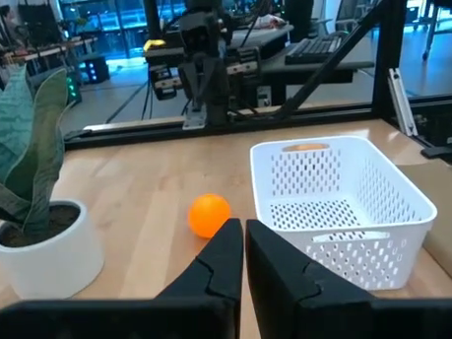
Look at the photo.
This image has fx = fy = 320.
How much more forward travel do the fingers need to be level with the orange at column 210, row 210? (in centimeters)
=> 24.9
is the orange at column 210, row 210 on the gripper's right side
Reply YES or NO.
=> NO.
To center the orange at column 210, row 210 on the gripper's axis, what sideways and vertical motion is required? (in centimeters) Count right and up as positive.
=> [-1.8, -10.8]
